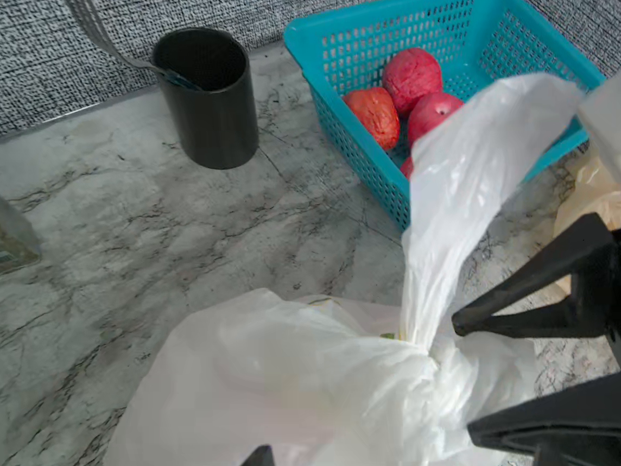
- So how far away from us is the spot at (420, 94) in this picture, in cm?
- about 42.5 cm
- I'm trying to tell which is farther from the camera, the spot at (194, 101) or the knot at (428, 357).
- the spot at (194, 101)
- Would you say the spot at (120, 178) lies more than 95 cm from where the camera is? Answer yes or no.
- no
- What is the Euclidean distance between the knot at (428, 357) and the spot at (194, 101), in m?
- about 0.300 m
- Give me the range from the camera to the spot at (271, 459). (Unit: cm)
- about 9.0 cm
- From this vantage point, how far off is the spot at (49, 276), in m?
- about 0.364 m
